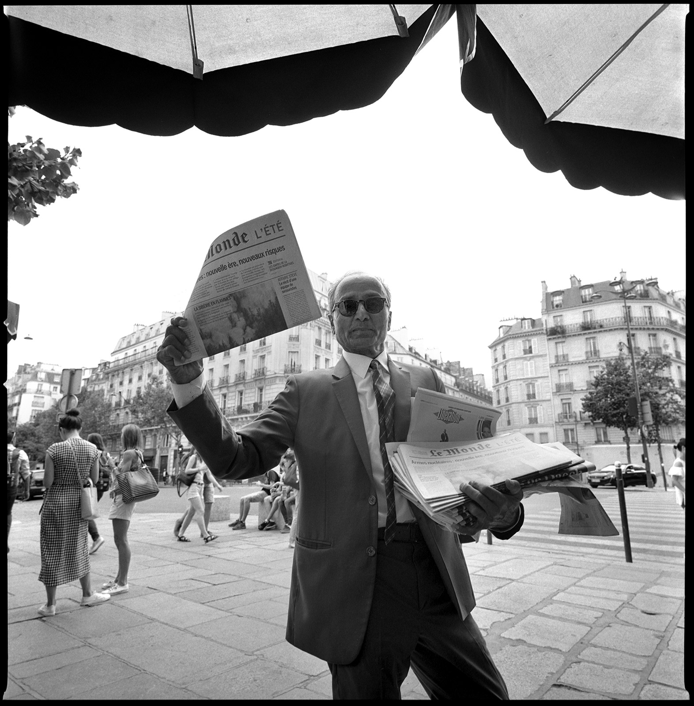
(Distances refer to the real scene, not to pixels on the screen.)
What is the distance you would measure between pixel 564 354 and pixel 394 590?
47.9 m

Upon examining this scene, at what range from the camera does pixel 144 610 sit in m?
4.07

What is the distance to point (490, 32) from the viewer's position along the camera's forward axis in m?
1.85

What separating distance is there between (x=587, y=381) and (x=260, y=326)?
38406 millimetres

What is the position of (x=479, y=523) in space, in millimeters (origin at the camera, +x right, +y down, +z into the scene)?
(343, 444, 1272)

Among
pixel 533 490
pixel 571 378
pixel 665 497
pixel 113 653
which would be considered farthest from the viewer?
pixel 571 378

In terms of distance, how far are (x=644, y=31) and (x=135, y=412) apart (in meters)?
44.6

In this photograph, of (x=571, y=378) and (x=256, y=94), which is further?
(x=571, y=378)

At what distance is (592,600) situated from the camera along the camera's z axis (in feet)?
13.8

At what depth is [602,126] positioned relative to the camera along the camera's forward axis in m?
2.18

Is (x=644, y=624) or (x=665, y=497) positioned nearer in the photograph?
(x=644, y=624)

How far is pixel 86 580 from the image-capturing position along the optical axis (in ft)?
14.1

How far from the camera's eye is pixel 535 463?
1.28 meters

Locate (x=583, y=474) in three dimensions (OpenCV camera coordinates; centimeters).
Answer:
(62, 32, 128)

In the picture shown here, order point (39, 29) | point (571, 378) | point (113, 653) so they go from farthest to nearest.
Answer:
point (571, 378)
point (113, 653)
point (39, 29)

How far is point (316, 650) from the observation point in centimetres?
138

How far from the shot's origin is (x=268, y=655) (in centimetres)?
310

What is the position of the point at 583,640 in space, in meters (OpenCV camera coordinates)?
(1.57, 1.91, 3.26)

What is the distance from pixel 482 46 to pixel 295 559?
6.48 feet

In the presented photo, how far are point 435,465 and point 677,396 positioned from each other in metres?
42.7

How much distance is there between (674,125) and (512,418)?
47710 millimetres

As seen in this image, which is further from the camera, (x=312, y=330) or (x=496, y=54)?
(x=312, y=330)

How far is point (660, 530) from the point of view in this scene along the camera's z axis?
350 inches
